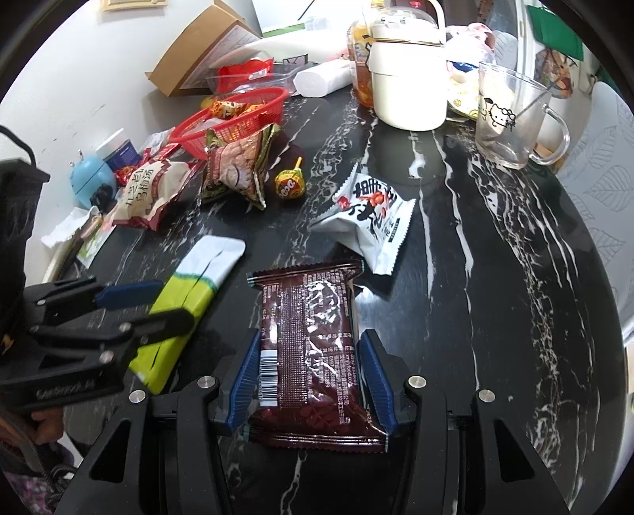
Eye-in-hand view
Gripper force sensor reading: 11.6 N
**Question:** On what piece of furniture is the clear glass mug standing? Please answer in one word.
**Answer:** Table

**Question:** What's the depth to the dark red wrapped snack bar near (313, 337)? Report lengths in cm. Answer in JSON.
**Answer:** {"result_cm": 10.6}

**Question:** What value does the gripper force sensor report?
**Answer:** The gripper force sensor reports 11.6 N.

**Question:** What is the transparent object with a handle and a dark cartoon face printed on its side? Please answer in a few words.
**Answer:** A clear glass mug

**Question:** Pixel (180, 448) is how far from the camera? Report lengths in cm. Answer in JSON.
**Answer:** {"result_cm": 4.6}

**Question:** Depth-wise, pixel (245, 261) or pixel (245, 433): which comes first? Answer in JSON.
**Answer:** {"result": "pixel (245, 433)"}

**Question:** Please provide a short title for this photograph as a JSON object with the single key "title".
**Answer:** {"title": "Gripper Reaching Toward Snacks on a Dark Marbled Table"}

